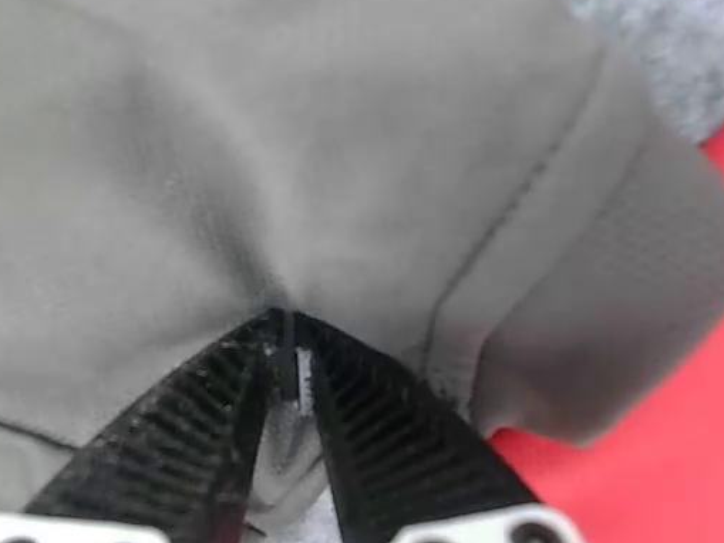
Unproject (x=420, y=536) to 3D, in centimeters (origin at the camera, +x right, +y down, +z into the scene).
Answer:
(0.7, 3.1, 7.7)

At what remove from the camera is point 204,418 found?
0.326 ft

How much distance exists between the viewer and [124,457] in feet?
0.297

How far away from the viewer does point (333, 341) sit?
0.117m

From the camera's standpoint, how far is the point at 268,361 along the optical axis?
12.0 centimetres

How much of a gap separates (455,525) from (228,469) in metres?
0.034

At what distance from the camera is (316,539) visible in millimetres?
150

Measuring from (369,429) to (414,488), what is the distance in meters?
0.014

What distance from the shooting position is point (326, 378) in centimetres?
11.4

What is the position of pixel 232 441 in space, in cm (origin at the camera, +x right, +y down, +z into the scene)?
(-1.9, 2.6, 9.8)

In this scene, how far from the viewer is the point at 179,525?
8.1 centimetres

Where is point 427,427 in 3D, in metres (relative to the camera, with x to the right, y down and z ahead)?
(0.010, 0.024, 0.100)

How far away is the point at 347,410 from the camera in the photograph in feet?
0.346

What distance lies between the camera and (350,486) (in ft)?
0.298

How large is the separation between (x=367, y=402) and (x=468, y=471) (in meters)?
0.022
